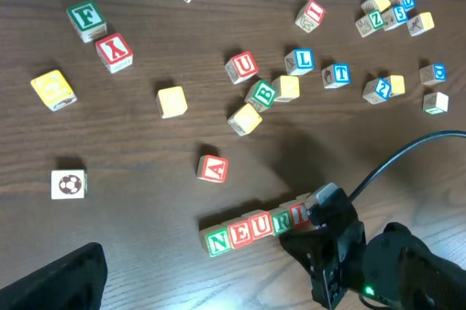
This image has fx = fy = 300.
1. In the eye-in-hand camera, how far vertically is the blue-faced cube at (299,62) from the gripper's approach line? In mm, please. A rough figure will do. Positive means down.
-2
2. Should the hand be moved left or right to match up with the yellow cube at (171,101)?
left
3. Ignoring left-right and up-down, how far ahead of the fingers along the gripper's pointing direction is the blue-faced cube at (299,62)? In mm, please. A rough figure will do.
381
4. how far forward must the claw go to be level with the yellow cube at (171,101)
In mm, please. A rough figure will do.
286
5. Relative to where the hand is now, is the blue-faced cube at (299,62) left or right?
right
